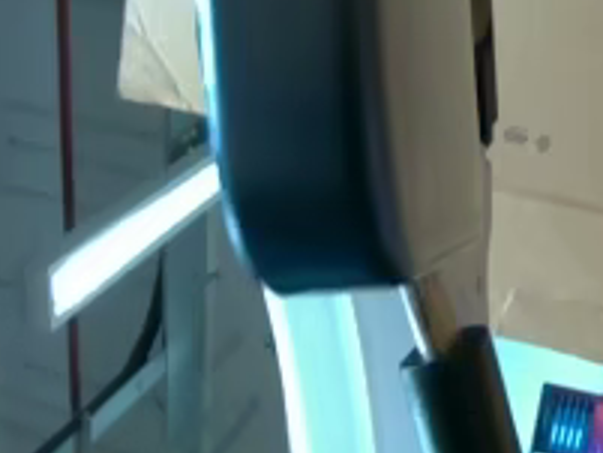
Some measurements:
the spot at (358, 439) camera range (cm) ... 27.4
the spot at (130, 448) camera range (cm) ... 420.0
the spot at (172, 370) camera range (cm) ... 407.0
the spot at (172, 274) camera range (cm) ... 399.4
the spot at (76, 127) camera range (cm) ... 391.7
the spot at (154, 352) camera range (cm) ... 407.2
